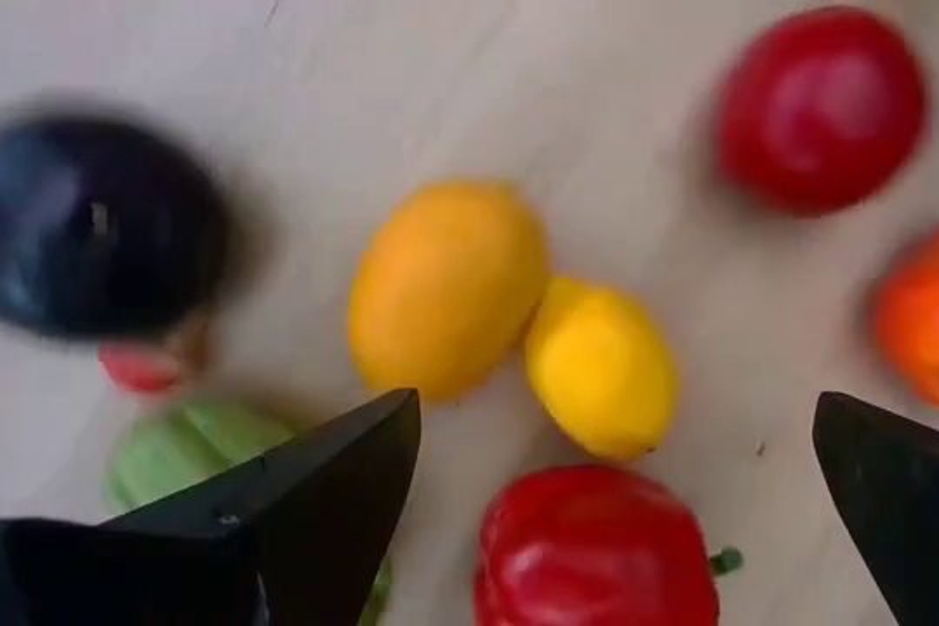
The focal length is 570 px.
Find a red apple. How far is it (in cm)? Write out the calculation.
Pixel: (821, 106)
Edge pixels: (748, 45), (891, 177)
Span in pixels = √((891 - 748)² + (177 - 45)²) = 195 px
Real span ≈ 6.3 cm
Depth = focal length · real span / span in pixels = 570 · 6.3 / 195 = 18.4 cm
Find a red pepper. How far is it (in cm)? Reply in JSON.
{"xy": [592, 548], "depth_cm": 17.3}
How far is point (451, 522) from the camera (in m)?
0.23
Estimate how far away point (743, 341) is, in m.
0.24
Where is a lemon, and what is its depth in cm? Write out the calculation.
Pixel: (597, 369)
Edge pixels: (525, 336), (676, 403)
Span in pixels = √((676 - 525)² + (403 - 336)²) = 165 px
Real span ≈ 5.7 cm
Depth = focal length · real span / span in pixels = 570 · 5.7 / 165 = 19.7 cm
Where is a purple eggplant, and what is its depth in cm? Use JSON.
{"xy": [98, 221], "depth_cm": 14.2}
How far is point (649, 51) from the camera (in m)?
0.21
